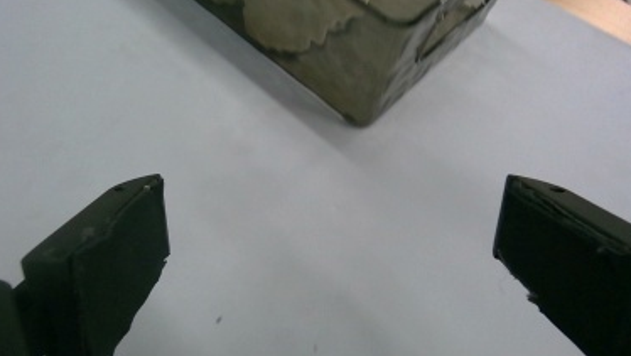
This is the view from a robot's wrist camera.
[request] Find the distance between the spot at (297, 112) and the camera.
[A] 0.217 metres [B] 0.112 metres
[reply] A
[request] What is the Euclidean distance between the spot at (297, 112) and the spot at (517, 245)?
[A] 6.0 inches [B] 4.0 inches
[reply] A
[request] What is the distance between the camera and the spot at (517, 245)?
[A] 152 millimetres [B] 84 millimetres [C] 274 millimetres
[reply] B
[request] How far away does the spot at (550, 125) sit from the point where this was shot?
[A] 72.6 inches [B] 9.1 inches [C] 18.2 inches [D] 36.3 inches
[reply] B
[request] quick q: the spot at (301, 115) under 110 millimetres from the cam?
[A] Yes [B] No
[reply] B
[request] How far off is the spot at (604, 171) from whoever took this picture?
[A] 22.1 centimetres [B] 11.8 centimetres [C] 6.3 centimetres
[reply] A
